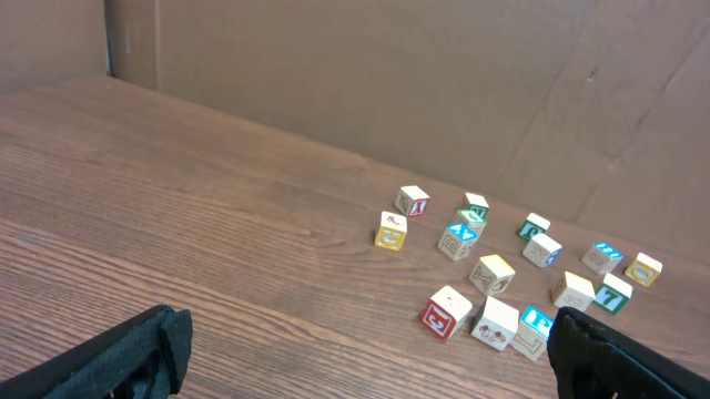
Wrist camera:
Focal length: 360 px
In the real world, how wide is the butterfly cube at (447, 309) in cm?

about 3.1 centimeters

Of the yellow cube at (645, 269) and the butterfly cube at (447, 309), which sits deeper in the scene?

the yellow cube

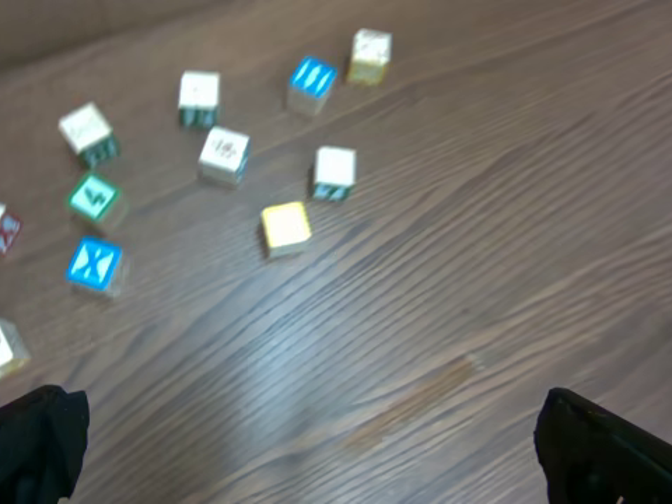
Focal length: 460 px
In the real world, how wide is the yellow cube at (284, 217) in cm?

about 3.4 centimeters

